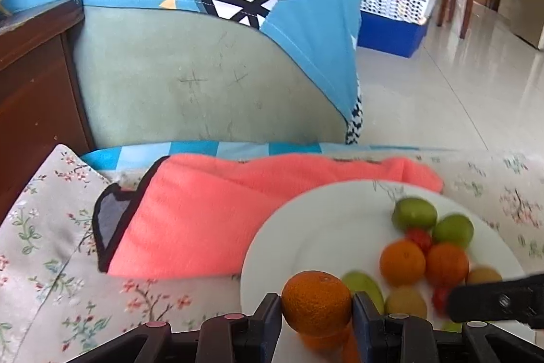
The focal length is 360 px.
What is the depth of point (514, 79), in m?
1.671
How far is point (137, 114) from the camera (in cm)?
36.7
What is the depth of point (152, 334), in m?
0.086
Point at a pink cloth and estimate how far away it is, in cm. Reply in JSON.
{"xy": [203, 209], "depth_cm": 25.8}
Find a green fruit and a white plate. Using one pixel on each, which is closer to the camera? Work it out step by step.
Green fruit: pixel (357, 278), depth: about 21.5 cm
White plate: pixel (336, 228), depth: about 27.3 cm
Comparison: 21.5 < 27.3
Closer to the camera: green fruit
